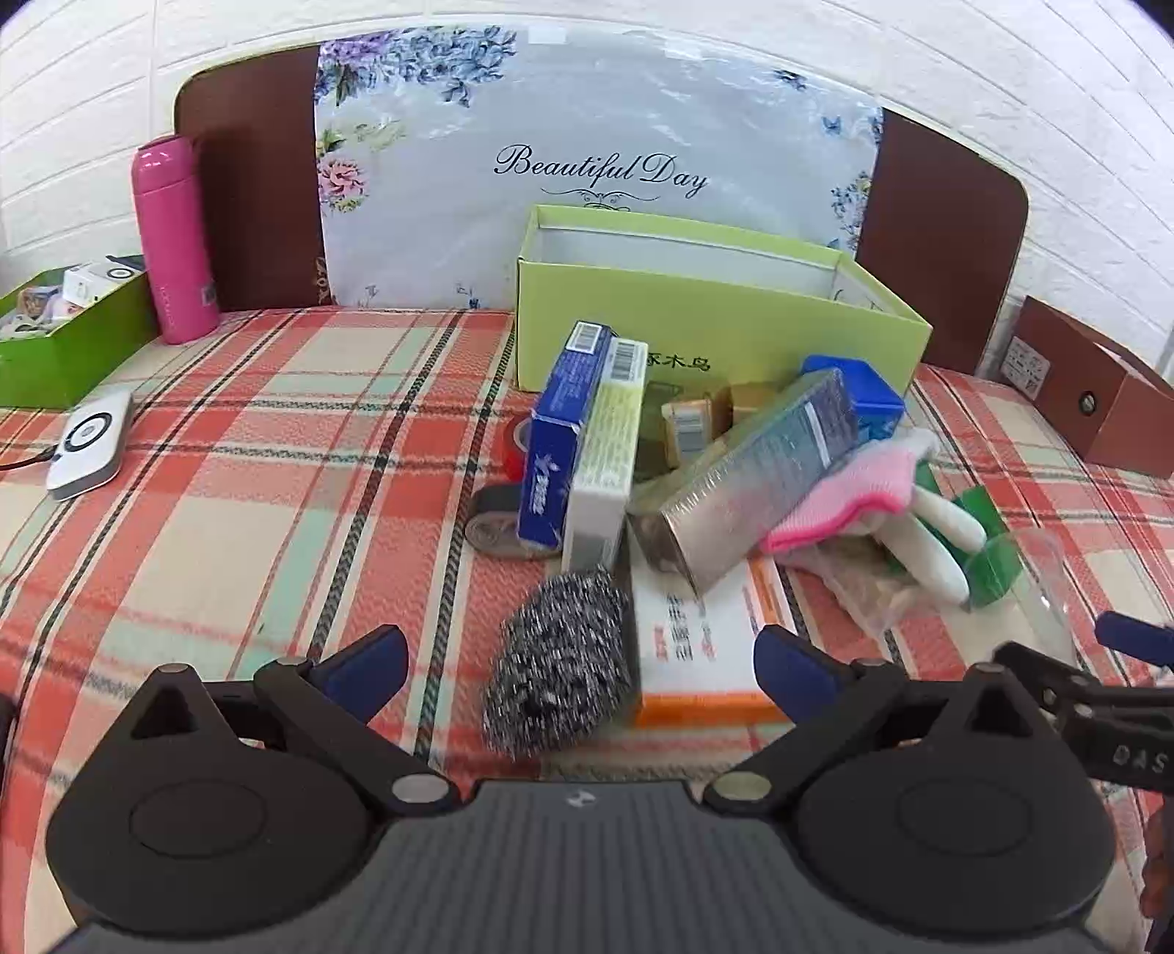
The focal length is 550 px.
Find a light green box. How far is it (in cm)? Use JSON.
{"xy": [735, 303], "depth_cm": 29.6}
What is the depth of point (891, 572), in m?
0.222
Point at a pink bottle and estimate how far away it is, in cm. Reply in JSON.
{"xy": [165, 183], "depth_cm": 29.5}
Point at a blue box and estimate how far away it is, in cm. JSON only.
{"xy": [560, 415], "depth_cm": 18.1}
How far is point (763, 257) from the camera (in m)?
0.417
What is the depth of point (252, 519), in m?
0.237
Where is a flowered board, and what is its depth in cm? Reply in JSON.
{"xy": [446, 130], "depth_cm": 35.1}
